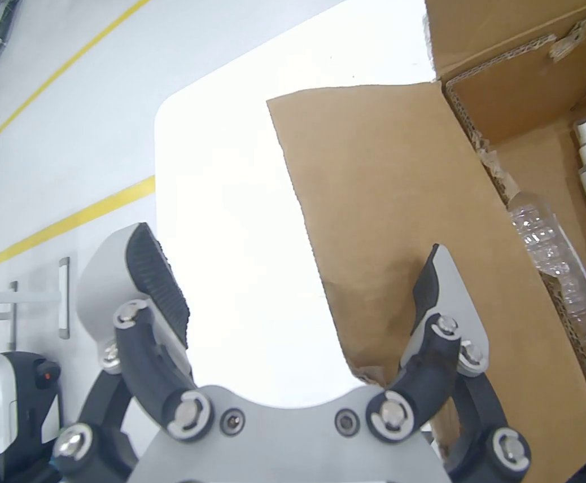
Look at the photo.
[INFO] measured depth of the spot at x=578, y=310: 24 centimeters
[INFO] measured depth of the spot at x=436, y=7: 14 centimeters
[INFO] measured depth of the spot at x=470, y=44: 16 centimeters
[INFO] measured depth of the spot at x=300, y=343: 36 centimeters
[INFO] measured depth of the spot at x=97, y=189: 159 centimeters
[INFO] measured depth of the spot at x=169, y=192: 49 centimeters
